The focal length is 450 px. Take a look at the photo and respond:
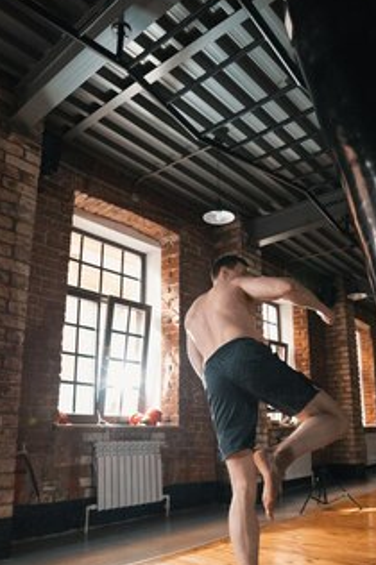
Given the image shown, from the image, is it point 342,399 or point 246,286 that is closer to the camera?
point 246,286

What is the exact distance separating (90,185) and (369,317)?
23.9ft

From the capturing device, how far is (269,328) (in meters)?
7.51

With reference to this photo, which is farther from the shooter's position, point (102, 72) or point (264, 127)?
point (264, 127)

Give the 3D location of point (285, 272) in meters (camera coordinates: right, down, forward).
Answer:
(1.69, -0.13, 7.59)

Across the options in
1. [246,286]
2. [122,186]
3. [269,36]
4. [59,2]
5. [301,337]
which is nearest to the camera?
[246,286]

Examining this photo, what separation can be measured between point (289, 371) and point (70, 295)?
339cm

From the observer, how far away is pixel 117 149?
4.99 meters

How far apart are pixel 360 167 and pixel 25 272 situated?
3179mm

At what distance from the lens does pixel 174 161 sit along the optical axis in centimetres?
508

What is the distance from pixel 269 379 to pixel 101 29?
9.08 feet

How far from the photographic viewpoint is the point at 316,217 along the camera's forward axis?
5.68 m

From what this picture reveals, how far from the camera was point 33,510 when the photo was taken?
11.8ft

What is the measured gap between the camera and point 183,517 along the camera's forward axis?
14.2ft

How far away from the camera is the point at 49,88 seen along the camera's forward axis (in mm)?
3687

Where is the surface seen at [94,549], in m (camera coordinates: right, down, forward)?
(-0.70, 2.01, 3.18)

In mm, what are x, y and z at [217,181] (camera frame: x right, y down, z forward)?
(383, -1194, 5595)

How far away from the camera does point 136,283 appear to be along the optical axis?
221 inches

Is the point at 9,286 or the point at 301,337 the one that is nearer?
the point at 9,286

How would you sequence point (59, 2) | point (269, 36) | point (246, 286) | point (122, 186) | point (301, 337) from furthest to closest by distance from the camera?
point (301, 337), point (122, 186), point (59, 2), point (269, 36), point (246, 286)

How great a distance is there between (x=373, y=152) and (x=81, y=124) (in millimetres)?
4031

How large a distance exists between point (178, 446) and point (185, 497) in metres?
0.59

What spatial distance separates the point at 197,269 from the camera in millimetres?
5858
